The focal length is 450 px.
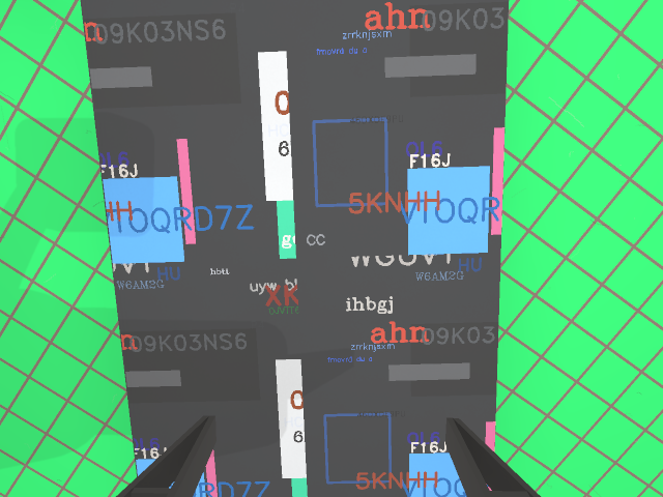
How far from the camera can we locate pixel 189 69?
0.162 meters

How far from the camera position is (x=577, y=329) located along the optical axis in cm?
19.7

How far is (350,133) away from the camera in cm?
16.5

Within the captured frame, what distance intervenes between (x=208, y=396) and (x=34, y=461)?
0.102 metres

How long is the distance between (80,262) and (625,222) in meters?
0.232

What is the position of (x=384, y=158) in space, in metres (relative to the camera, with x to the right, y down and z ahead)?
(0.020, -0.033, 0.166)

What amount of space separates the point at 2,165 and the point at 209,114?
0.318 ft

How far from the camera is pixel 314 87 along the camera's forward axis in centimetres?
16.2

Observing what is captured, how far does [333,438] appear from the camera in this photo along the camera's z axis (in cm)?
18.6

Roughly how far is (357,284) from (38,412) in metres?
0.161

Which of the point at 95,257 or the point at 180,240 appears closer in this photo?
the point at 180,240

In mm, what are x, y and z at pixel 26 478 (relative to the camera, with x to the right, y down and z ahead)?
(-144, 109, 213)

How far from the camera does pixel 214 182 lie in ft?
0.553

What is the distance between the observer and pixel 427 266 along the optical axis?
173 mm

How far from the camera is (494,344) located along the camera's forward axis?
7.00 inches

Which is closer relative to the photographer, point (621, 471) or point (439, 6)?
point (439, 6)

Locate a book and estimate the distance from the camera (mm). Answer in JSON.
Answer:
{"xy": [305, 233], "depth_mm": 171}

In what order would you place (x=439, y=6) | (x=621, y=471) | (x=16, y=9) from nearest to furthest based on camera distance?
(x=439, y=6), (x=16, y=9), (x=621, y=471)
